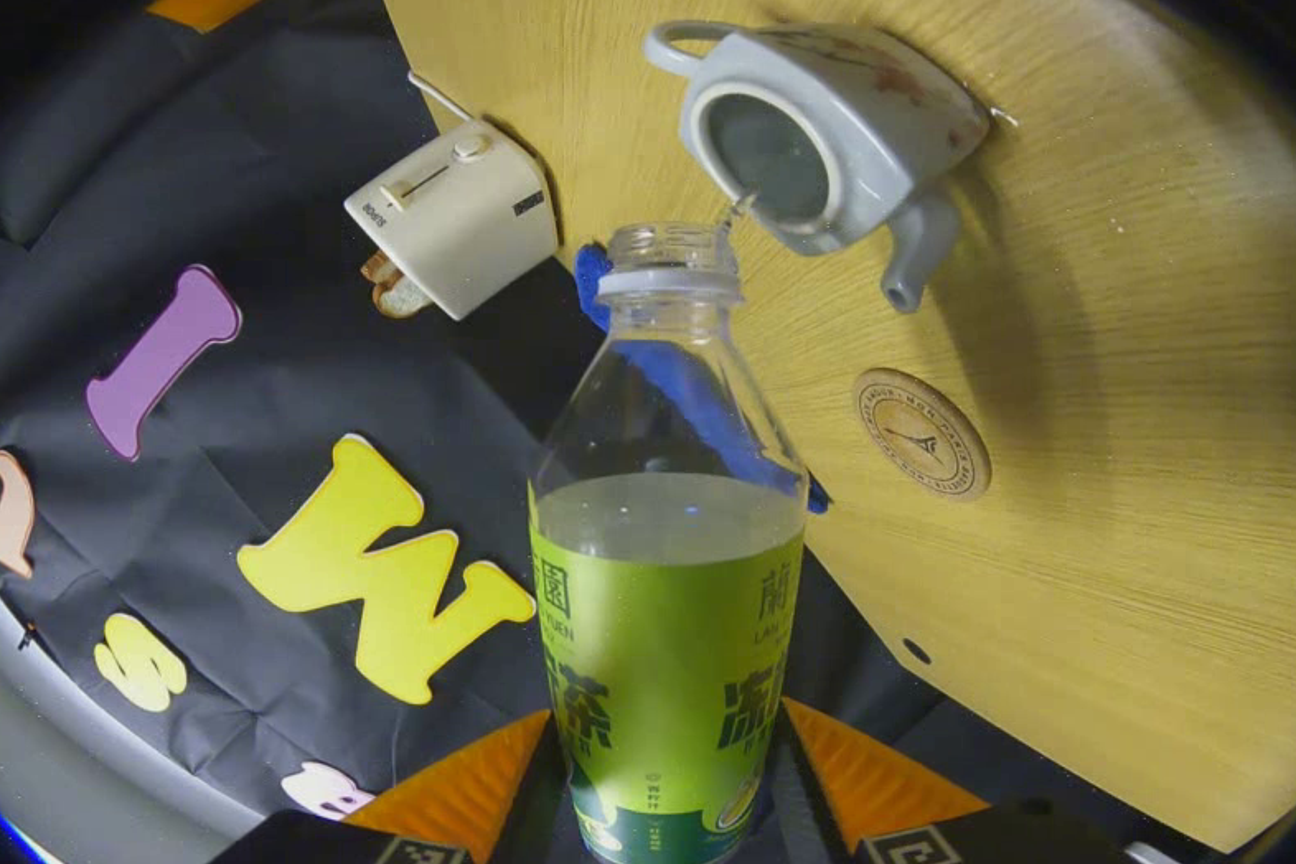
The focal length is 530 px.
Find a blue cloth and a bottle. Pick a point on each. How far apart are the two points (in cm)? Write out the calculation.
Blue cloth: at (662, 363), depth ≈ 9.4 cm
Bottle: at (668, 470), depth ≈ 8.8 cm
Gap in the image plane ≈ 2.3 cm
Depth gap = 9.4 − 8.8 = 0.6 cm
Straight-line distance = √(gap in the image plane² + depth gap²) = √(2.3² + 0.6²) = 2.4 cm
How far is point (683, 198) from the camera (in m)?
0.270
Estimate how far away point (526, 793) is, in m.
0.096
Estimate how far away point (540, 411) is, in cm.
57.8
